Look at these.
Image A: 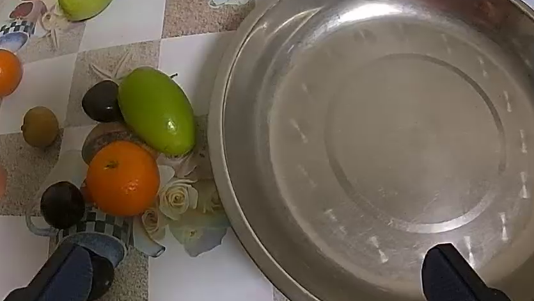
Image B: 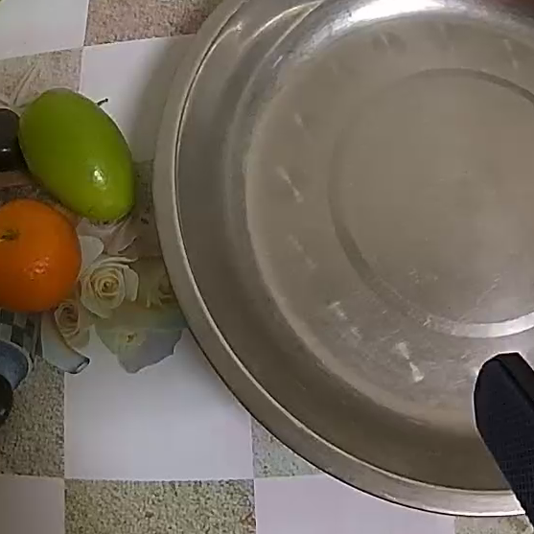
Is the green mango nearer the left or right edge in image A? Left
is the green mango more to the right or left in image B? Left
